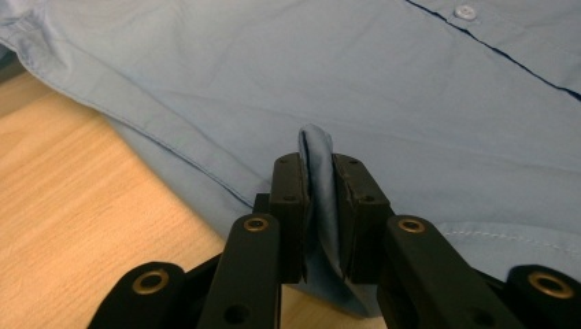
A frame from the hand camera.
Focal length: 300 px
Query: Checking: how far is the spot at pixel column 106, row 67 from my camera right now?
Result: 14cm
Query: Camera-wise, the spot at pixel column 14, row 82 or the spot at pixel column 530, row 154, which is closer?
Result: The spot at pixel column 530, row 154
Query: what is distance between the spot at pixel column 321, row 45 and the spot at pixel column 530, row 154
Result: 11cm
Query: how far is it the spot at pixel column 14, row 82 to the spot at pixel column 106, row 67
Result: 5cm
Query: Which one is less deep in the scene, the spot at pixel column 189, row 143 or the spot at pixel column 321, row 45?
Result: The spot at pixel column 189, row 143
